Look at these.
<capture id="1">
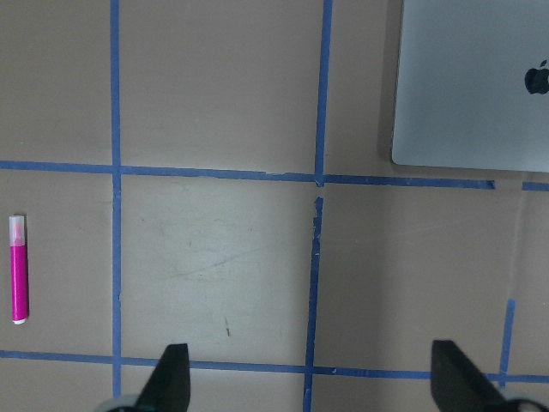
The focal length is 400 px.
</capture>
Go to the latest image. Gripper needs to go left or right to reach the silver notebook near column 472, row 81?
right
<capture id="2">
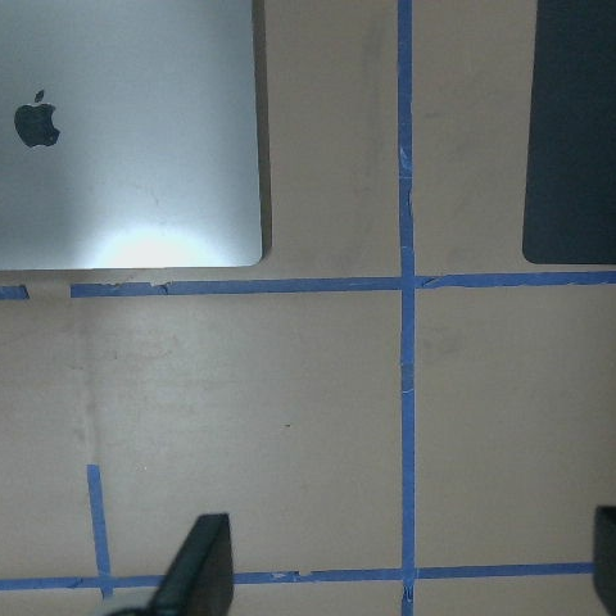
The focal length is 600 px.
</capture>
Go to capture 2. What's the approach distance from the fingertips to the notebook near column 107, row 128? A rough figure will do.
27 cm
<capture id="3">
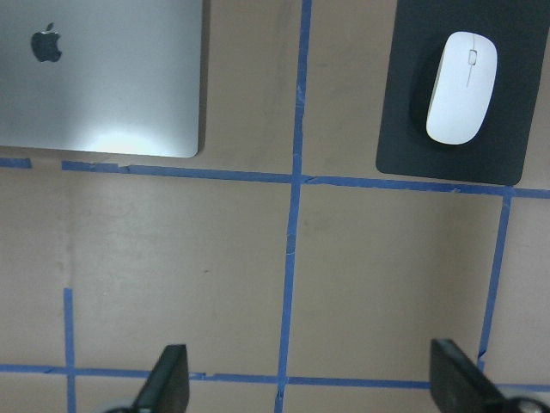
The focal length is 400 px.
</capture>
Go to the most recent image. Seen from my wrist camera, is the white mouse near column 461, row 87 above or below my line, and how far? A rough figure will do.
15 cm up
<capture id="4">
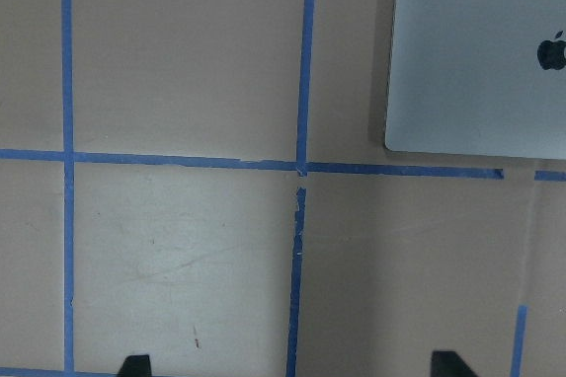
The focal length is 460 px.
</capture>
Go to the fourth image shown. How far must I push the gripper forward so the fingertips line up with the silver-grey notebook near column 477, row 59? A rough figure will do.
31 cm
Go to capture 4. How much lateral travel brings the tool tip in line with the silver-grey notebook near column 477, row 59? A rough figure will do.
20 cm to the right
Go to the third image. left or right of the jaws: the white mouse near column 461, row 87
right
